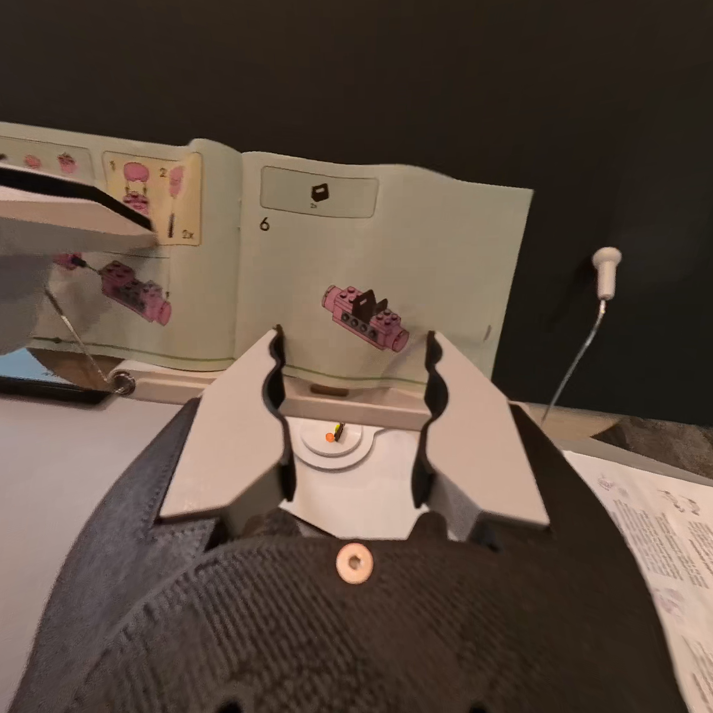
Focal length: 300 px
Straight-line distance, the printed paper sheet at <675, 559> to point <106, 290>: 43.2 centimetres.
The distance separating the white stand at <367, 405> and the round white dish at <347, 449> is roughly 15.2 centimetres.
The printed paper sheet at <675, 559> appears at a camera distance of 24.0 centimetres.
